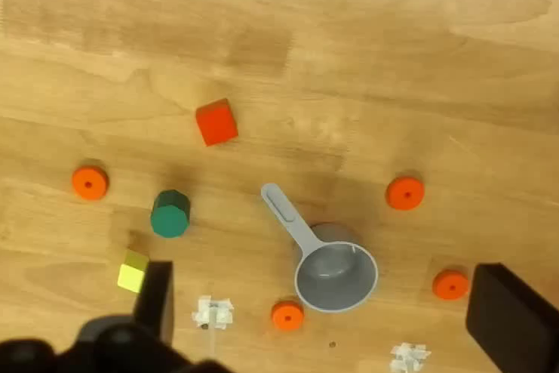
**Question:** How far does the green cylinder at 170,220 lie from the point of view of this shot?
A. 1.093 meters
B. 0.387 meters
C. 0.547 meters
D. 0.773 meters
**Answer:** C.

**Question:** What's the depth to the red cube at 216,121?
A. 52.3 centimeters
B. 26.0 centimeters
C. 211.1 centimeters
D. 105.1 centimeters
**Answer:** A.

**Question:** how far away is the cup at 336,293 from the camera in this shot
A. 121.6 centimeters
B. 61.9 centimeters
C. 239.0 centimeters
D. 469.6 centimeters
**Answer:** B.

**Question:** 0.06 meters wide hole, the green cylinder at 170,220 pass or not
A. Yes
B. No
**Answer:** A.

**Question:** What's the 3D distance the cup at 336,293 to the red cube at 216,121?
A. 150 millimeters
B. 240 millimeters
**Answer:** B.

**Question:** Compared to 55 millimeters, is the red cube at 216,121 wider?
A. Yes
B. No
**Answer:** B.

